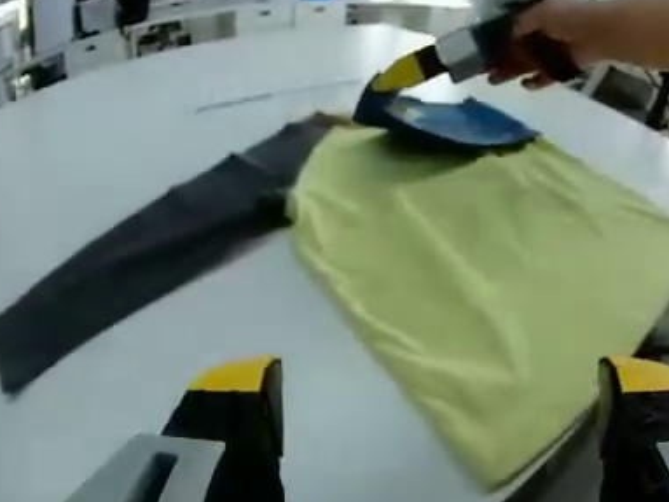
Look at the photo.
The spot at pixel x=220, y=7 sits 204.8 cm from the camera.
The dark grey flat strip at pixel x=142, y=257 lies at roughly 26.2 cm from the camera.
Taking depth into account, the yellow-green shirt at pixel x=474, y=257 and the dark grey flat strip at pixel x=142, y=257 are 25.1 cm apart.
